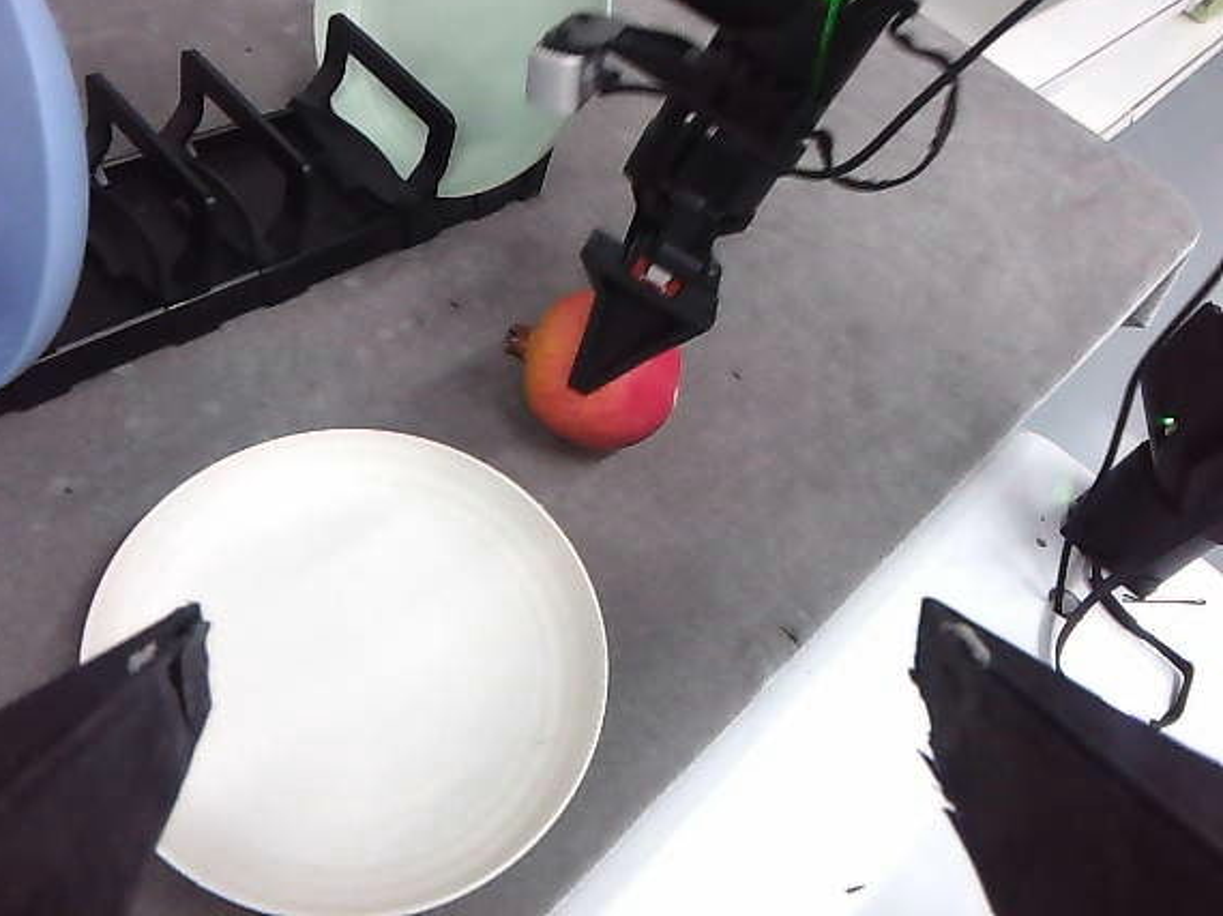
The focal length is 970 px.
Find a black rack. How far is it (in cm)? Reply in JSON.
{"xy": [258, 230], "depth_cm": 51.7}
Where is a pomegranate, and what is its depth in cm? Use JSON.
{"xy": [625, 412], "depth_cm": 47.0}
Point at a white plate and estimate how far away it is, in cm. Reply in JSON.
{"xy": [410, 646], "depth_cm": 41.8}
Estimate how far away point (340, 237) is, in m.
0.529
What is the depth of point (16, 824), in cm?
8.3
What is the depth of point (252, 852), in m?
0.352
